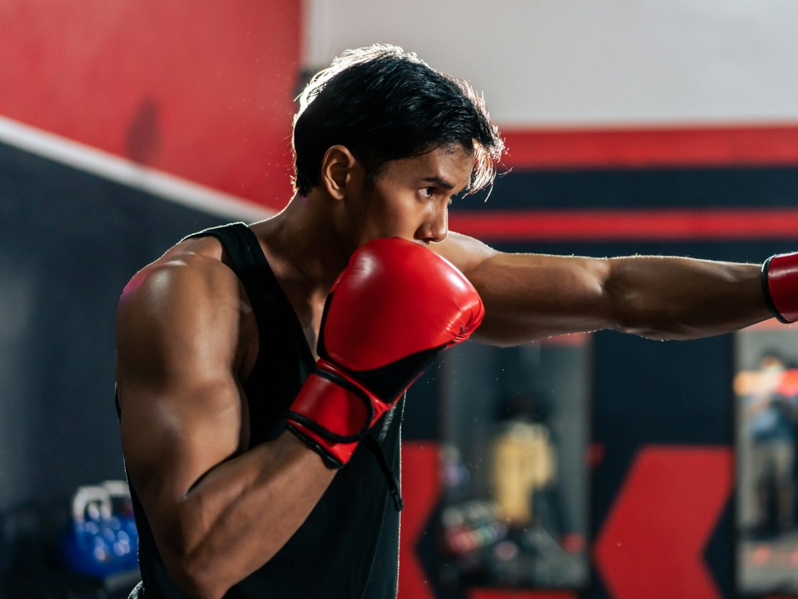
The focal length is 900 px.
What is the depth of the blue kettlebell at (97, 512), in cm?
280.3
